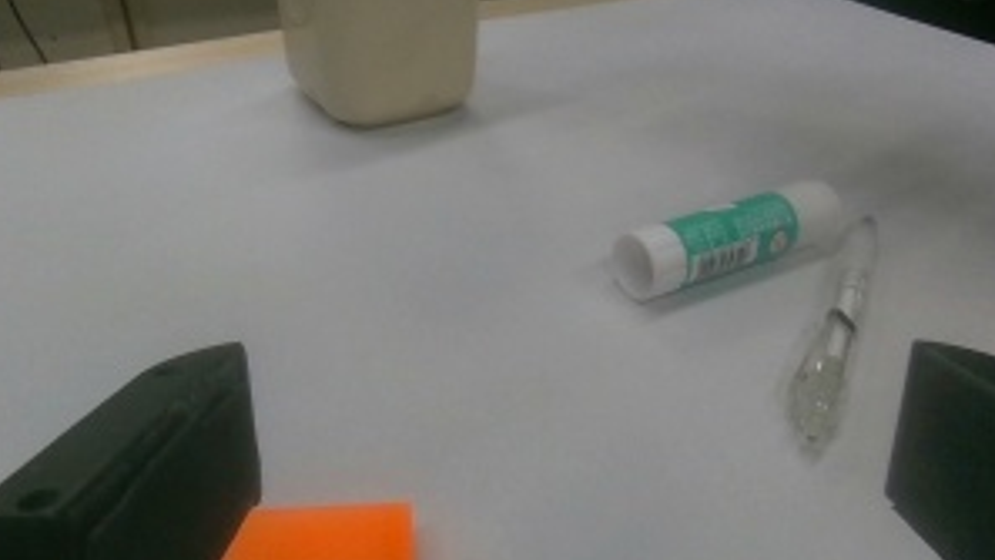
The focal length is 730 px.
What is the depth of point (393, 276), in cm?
27.1
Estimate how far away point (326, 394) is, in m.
0.223
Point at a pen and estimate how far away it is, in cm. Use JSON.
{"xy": [815, 387], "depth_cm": 22.9}
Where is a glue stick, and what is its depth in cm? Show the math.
Pixel: (732, 236)
Endpoints: (717, 205), (736, 269)
Span in pixels = sqrt((736 - 717)^2 + (269 - 205)^2) = 67 px
Actual span ≈ 2.5 cm
Depth = focal length * actual span / span in pixels = 730 * 2.5 / 67 = 27.2 cm
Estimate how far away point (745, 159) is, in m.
0.364
